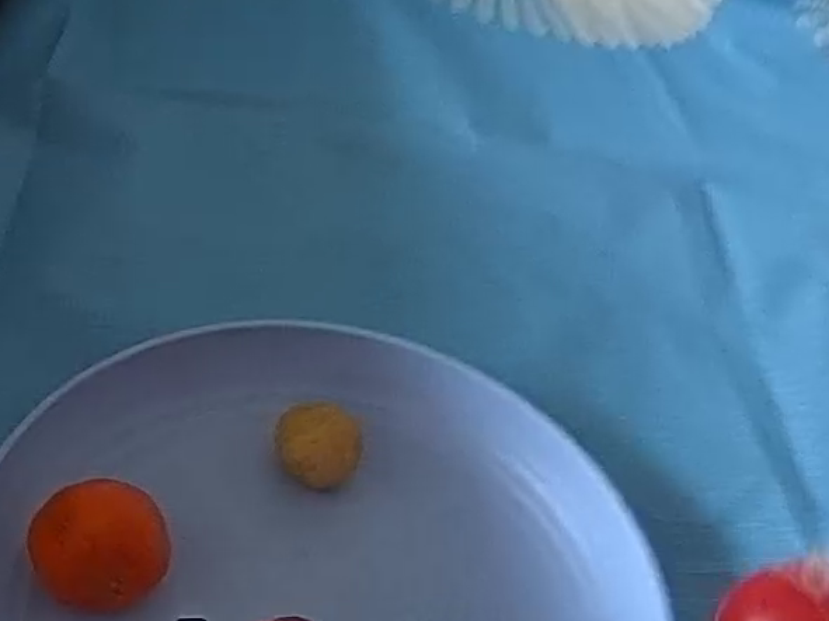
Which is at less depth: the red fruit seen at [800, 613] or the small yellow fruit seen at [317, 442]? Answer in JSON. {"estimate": "red fruit"}
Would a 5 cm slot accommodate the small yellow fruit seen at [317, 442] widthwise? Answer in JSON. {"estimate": true}
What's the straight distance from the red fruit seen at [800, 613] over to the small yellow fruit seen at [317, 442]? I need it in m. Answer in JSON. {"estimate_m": 0.16}
